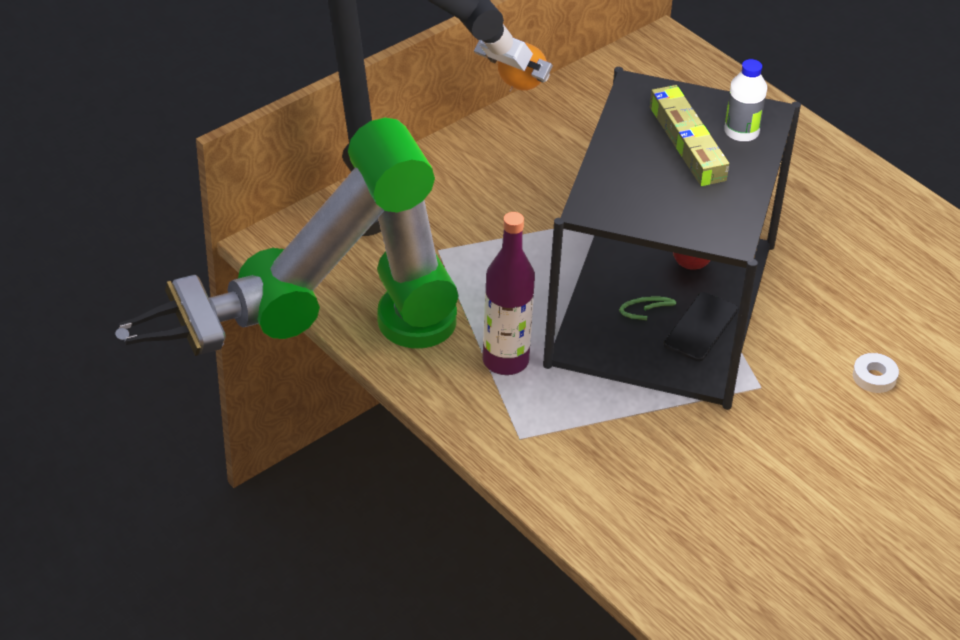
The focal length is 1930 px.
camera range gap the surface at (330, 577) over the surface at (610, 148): 0.57m
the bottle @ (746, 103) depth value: 2.98m
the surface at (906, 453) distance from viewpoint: 3.00m
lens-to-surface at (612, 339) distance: 3.13m
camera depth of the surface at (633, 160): 2.99m
